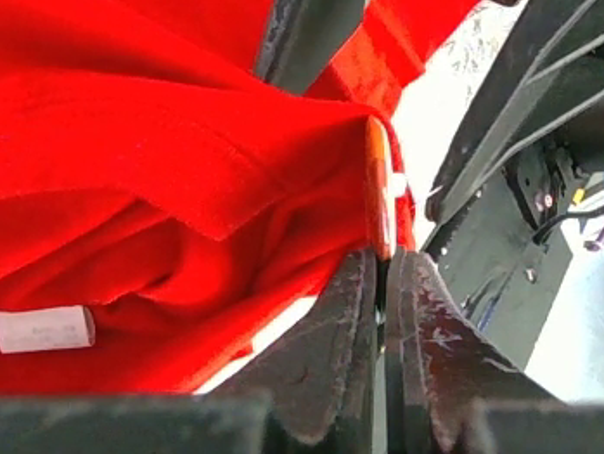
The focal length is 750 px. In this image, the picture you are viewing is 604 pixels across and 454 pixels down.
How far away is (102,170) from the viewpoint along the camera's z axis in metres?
0.169

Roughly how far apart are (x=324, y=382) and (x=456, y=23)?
420 mm

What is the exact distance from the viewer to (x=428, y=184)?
17.15 inches

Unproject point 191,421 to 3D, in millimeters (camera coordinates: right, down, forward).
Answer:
(-5, 8, 34)

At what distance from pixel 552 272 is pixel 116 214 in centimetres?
41.5

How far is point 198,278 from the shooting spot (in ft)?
0.664

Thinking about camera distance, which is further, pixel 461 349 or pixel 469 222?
pixel 469 222

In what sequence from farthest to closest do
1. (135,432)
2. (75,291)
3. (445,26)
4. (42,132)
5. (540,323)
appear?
(540,323) > (445,26) > (75,291) > (42,132) > (135,432)

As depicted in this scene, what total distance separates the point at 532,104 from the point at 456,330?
9.2 cm

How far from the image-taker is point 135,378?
21.3 centimetres

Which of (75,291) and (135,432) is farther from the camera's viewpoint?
(75,291)

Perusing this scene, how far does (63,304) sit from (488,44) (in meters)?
0.376

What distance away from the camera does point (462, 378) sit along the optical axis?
81 millimetres

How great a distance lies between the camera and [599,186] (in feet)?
1.946

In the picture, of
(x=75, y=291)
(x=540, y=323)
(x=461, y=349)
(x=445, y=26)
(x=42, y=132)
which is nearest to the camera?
(x=461, y=349)

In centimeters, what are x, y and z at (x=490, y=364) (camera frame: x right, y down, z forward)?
(2.2, 1.6, 8.5)

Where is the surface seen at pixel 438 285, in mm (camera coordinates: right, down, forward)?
(22, 9, 118)

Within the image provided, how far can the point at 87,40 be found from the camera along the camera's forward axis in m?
0.197

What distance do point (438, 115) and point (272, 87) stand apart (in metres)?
0.296

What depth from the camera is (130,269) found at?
205 mm

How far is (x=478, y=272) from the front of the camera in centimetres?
46.5

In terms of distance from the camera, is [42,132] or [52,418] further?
[42,132]

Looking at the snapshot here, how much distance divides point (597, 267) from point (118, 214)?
19.73 inches
